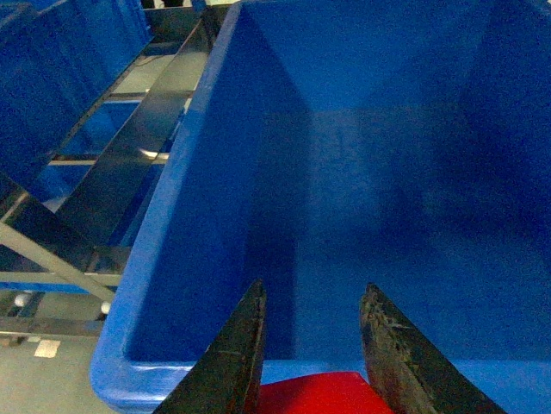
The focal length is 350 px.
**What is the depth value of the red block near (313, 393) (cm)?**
8.3 cm

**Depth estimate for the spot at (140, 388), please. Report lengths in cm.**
14.4 cm

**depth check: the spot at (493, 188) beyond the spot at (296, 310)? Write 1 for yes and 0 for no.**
1

